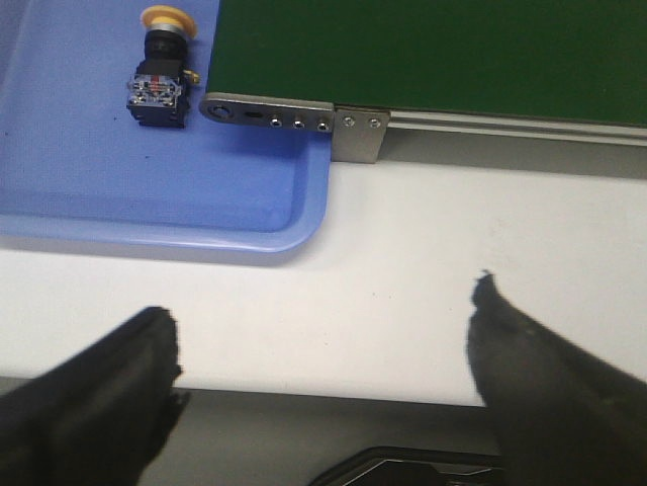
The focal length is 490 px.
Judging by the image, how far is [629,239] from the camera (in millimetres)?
351

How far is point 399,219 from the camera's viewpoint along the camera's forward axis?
0.346m

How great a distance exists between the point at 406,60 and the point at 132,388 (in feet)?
0.855

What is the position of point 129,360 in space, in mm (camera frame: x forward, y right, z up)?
(88, -34, -25)

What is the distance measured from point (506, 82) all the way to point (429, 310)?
0.150 metres

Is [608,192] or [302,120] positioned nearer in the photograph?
[302,120]

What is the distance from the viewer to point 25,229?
0.982ft

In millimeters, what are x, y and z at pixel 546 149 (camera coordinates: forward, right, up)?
(367, 163, 52)

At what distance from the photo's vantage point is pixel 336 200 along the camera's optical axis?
34.7cm

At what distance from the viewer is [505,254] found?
0.343m

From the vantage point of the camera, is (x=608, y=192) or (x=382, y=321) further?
(x=608, y=192)

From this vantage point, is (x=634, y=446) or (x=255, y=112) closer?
(x=634, y=446)

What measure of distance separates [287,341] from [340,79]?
0.165m

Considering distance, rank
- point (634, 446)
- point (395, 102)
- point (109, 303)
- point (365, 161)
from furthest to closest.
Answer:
point (365, 161) → point (109, 303) → point (395, 102) → point (634, 446)

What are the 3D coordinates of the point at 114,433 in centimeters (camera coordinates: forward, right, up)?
(8.5, -3.6, -3.6)

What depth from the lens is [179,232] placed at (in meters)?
0.304

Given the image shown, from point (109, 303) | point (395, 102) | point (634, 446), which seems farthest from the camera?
point (109, 303)

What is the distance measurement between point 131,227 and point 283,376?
13.0 centimetres

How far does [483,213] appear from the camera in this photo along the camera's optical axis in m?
0.351

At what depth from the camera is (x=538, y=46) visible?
0.309m

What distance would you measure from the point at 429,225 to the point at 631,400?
0.280m

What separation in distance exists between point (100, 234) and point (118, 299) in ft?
0.145

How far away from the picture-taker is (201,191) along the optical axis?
1.115ft
